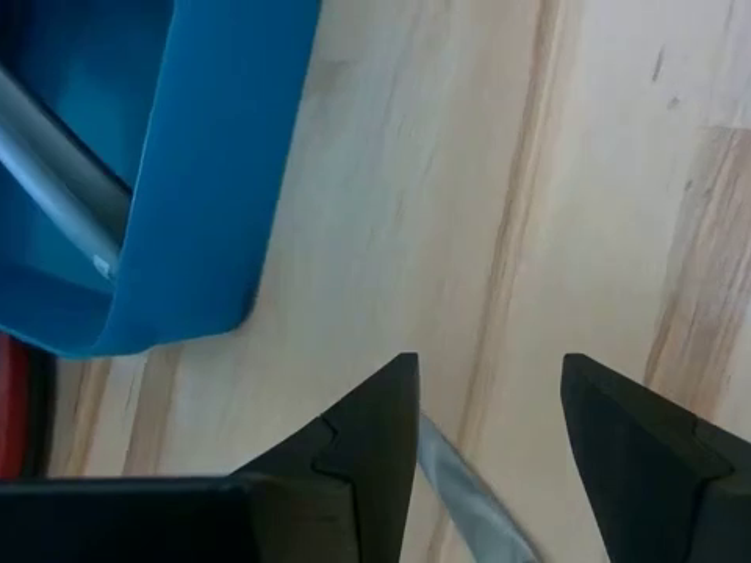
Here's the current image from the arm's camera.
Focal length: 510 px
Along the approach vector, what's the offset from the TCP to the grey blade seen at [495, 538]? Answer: Close to 1.4 inches.
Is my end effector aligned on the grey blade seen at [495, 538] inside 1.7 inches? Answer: nope
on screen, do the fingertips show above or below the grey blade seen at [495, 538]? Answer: The fingertips appear above the grey blade seen at [495, 538] in the photo.
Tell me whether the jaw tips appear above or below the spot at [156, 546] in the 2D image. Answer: In the 2D image, the jaw tips are above the spot at [156, 546].
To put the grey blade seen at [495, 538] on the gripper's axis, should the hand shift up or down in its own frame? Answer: The gripper should go down.
